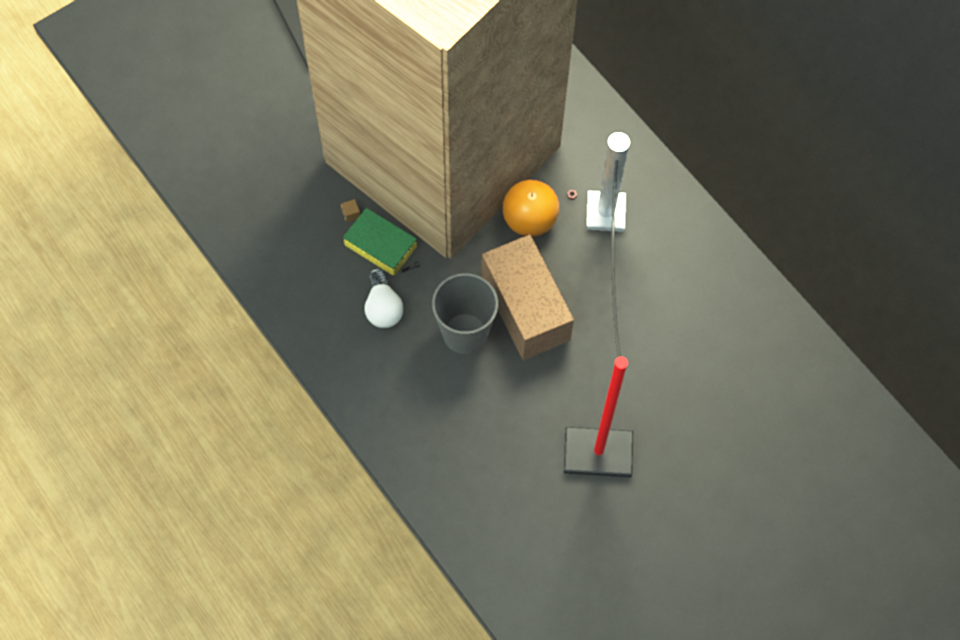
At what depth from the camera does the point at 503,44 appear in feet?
6.223

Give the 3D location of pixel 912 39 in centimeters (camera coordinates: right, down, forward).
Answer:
(57.6, -37.4, 204.3)

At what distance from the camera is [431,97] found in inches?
74.32

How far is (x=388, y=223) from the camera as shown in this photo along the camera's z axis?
227.6cm

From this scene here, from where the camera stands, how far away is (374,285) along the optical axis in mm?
2228

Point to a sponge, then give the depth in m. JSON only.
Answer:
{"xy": [380, 241], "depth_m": 2.264}

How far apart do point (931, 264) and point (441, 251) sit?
2.449 feet

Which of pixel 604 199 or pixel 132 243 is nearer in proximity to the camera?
pixel 604 199

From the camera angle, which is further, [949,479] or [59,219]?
[59,219]

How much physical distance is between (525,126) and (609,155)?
0.421ft

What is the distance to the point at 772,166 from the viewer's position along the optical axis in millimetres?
2581

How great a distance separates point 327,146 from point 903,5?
2.770ft

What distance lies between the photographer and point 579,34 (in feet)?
9.610

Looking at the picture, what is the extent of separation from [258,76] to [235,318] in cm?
69.9

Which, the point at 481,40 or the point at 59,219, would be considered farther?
the point at 59,219

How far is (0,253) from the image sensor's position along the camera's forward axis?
9.937 ft

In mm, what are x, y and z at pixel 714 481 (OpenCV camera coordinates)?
(329, 227, 2152)

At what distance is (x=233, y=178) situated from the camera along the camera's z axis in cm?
233.4

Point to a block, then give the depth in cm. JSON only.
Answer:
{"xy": [350, 210], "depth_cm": 229.0}
